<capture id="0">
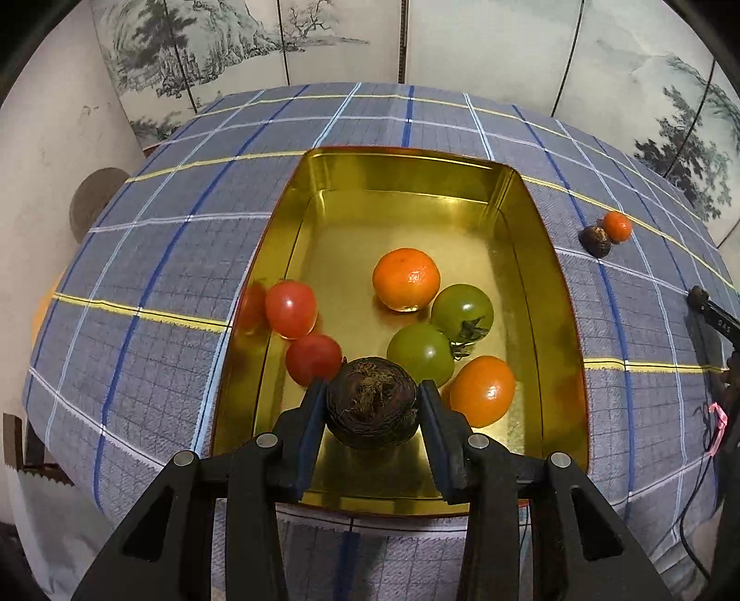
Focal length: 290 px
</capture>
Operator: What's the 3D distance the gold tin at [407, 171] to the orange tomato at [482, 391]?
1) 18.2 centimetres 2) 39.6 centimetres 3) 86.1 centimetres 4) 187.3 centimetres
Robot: 1
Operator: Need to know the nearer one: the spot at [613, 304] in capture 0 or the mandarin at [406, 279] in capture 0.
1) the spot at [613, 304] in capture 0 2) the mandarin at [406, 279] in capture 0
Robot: 2
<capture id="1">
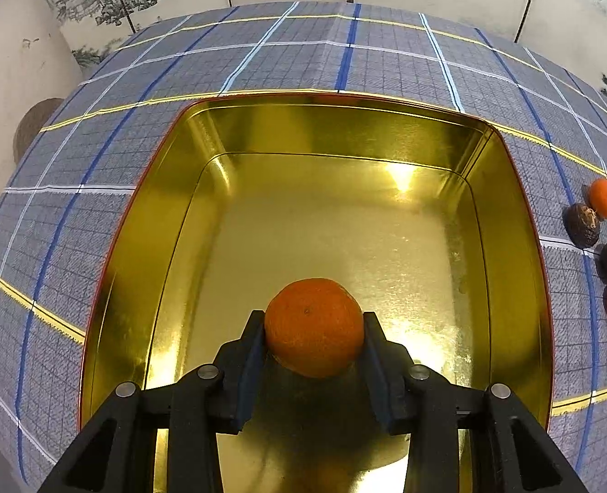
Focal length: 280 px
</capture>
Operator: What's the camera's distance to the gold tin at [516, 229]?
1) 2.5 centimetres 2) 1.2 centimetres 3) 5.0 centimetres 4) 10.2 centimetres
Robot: 4
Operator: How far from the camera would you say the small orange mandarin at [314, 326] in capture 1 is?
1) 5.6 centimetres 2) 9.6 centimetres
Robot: 2
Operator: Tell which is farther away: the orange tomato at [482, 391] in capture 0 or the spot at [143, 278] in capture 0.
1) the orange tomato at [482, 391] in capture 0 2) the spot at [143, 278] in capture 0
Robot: 2
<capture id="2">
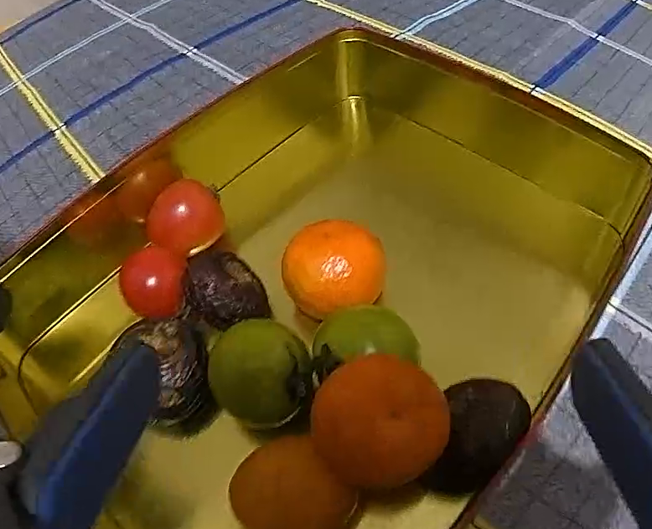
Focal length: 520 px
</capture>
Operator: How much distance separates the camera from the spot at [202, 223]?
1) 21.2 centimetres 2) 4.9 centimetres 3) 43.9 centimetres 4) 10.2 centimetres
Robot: 1
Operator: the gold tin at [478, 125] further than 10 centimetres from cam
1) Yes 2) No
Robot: 1
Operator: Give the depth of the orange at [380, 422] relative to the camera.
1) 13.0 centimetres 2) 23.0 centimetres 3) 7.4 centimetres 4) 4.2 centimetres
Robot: 1
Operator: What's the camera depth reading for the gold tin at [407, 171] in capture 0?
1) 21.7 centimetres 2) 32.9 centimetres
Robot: 1
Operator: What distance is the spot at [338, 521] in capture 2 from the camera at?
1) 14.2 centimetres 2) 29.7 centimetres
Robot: 1
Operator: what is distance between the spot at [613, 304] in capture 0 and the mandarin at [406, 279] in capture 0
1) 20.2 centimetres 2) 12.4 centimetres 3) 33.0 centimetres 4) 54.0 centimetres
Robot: 1
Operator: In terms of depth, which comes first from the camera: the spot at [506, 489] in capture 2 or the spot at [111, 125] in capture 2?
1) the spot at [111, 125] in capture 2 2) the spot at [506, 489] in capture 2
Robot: 2
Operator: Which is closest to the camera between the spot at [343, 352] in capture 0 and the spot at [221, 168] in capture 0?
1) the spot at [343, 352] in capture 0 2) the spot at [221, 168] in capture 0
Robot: 1
